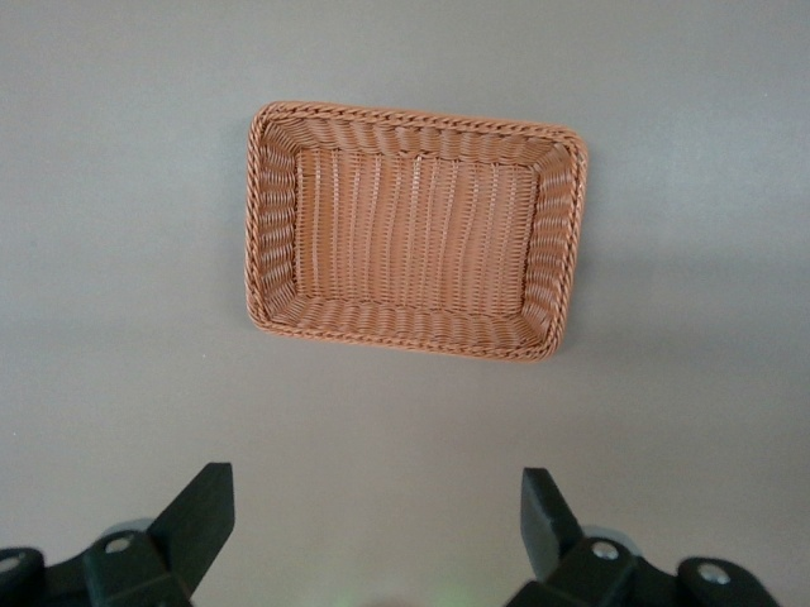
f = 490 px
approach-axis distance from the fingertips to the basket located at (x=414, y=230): 407mm
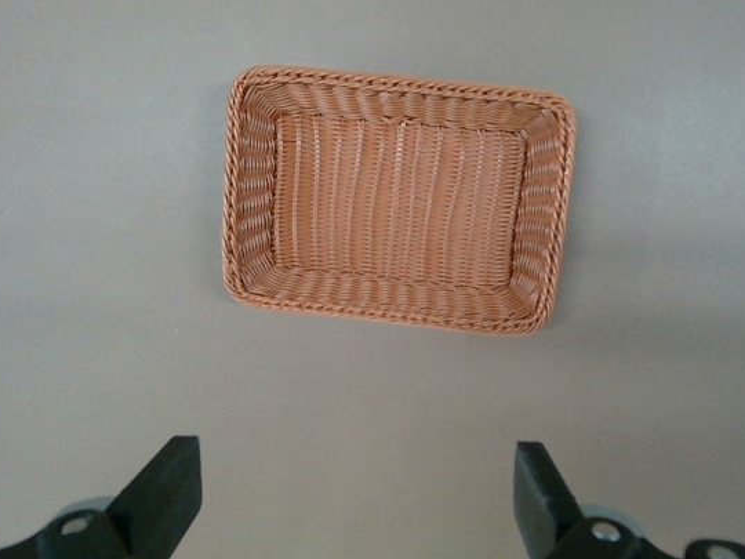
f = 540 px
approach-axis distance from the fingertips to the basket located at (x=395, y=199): 435mm
